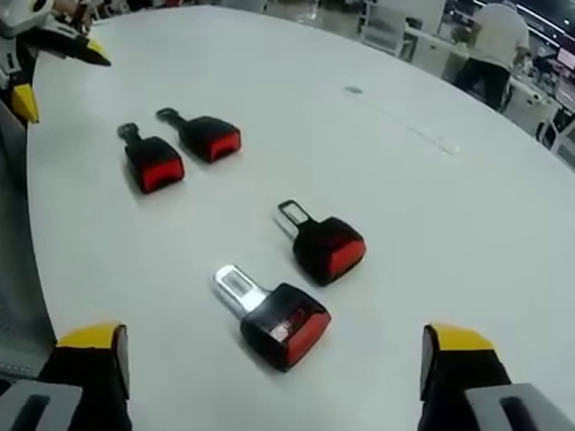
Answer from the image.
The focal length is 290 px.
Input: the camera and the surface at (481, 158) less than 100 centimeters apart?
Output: yep
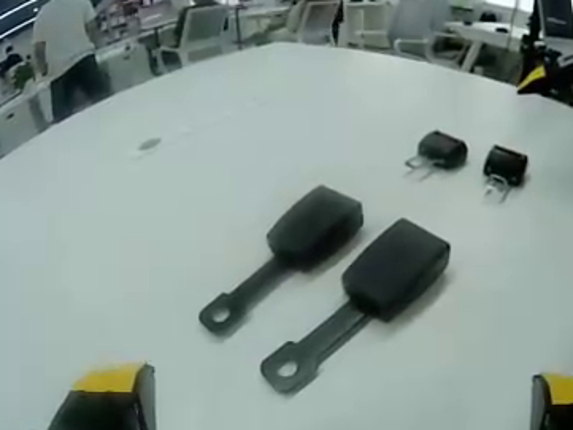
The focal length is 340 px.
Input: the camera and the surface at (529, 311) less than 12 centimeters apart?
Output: nope
